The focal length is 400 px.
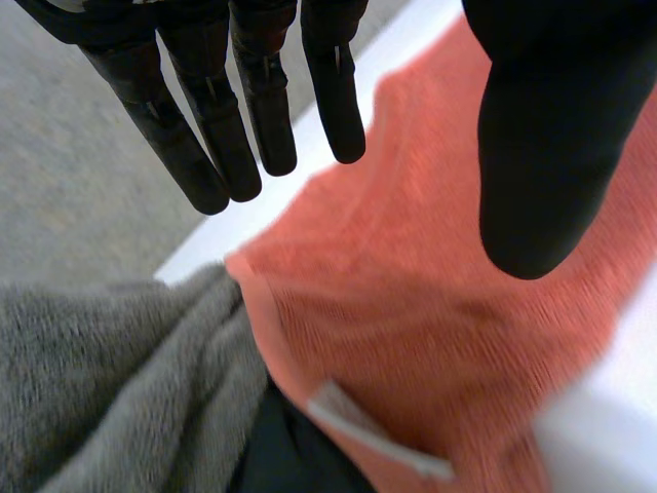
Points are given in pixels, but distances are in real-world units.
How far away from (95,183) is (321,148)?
0.318m

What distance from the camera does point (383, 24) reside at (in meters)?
0.683

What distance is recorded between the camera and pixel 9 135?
490 millimetres

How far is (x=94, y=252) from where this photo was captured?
57.5 centimetres

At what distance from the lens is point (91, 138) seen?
537 millimetres

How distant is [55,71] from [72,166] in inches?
4.63

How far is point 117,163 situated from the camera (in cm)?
56.2

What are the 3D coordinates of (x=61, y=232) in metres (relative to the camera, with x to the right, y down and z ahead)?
(-0.367, -0.024, 0.546)

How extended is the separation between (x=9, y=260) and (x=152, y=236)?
177 mm

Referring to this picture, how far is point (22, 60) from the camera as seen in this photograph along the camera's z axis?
0.479m

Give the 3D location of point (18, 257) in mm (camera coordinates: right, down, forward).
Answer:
(-410, 10, 528)

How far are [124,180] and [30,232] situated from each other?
0.136 metres

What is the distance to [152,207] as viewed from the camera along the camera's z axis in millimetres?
602

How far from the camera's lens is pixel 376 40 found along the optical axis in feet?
2.212

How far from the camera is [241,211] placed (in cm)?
60.2

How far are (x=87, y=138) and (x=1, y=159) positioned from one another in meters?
0.099

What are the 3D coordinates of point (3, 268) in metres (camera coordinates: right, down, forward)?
(-0.426, 0.024, 0.522)
